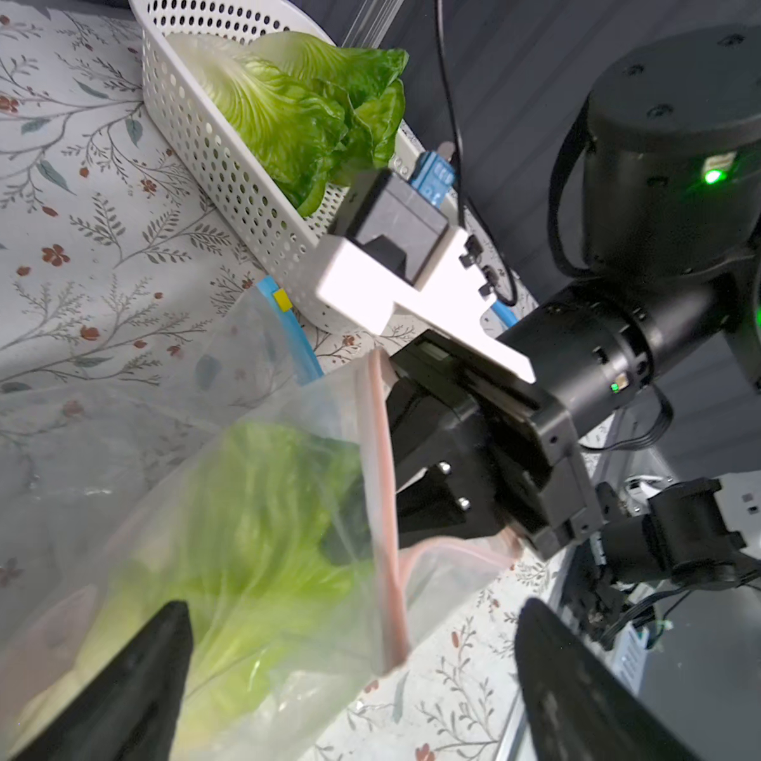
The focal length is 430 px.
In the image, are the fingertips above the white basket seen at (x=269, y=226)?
No.
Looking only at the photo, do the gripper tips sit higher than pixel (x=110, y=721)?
Yes.
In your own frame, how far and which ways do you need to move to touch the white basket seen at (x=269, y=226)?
In gripper coordinates, the offset from the fingertips to the white basket is 6.7 cm to the left, 3.6 cm up and 30.5 cm forward.
